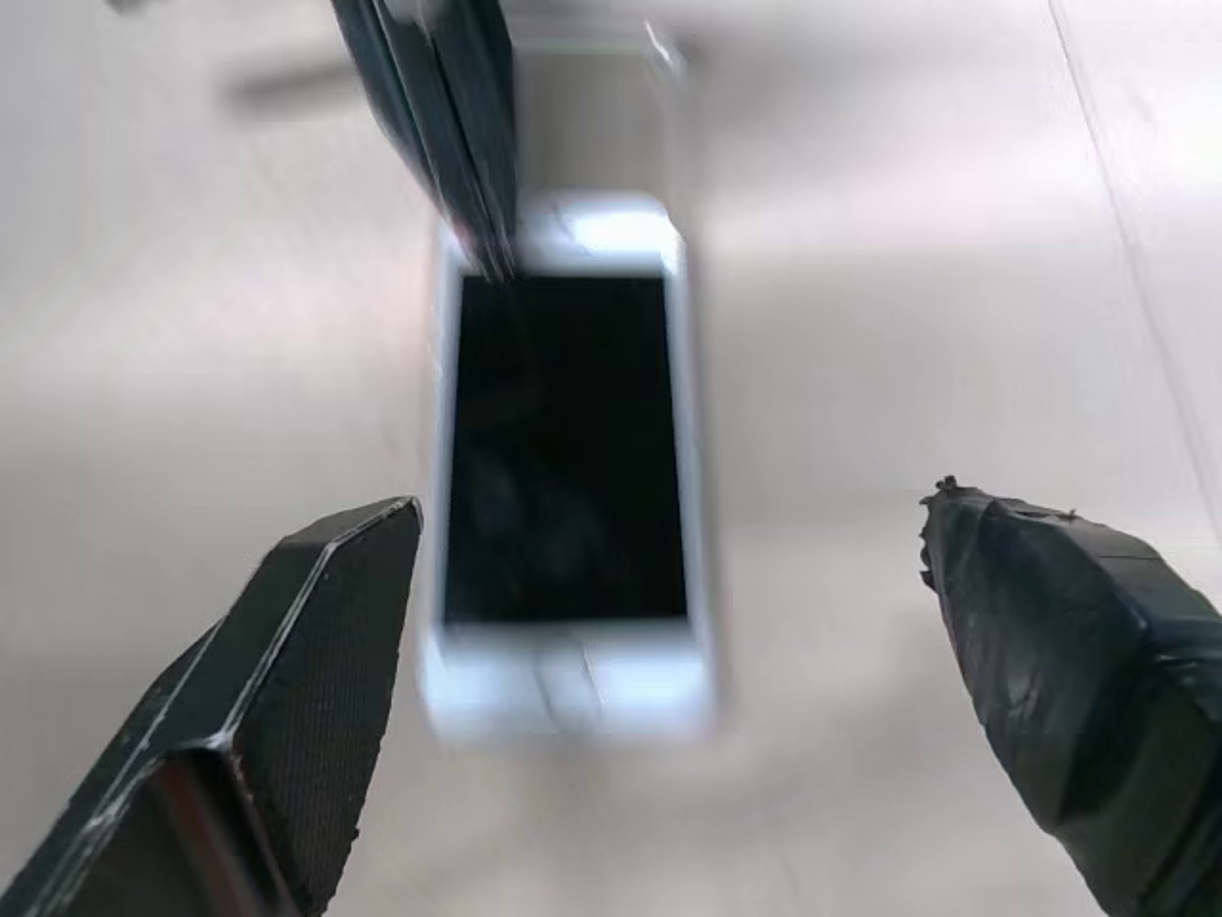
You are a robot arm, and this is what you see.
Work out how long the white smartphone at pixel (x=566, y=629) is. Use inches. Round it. 5 inches
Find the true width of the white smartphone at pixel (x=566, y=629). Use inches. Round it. 2 inches
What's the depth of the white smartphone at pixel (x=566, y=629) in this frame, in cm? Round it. 16 centimetres
